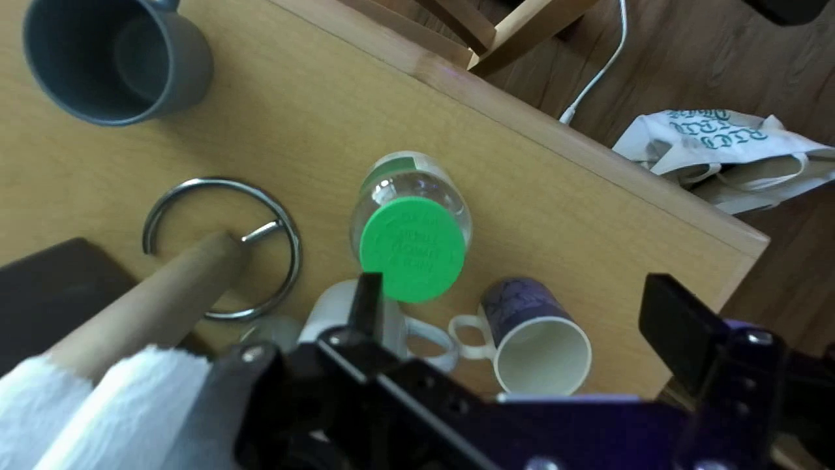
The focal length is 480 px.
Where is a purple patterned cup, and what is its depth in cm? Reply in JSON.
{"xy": [540, 356], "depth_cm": 40.4}
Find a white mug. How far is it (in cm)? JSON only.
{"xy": [331, 309], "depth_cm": 37.3}
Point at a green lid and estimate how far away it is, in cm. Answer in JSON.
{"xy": [413, 249], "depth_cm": 25.2}
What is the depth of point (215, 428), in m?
0.085
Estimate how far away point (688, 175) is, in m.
1.074
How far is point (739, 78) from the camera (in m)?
1.236
